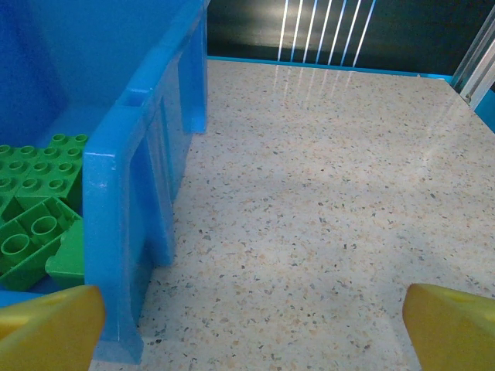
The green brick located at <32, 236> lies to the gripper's left.
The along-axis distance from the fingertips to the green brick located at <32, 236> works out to 7.8 cm.
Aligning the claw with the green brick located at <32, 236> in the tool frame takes 13.0 cm left and 3.1 cm down.
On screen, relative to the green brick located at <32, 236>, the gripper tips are lower.
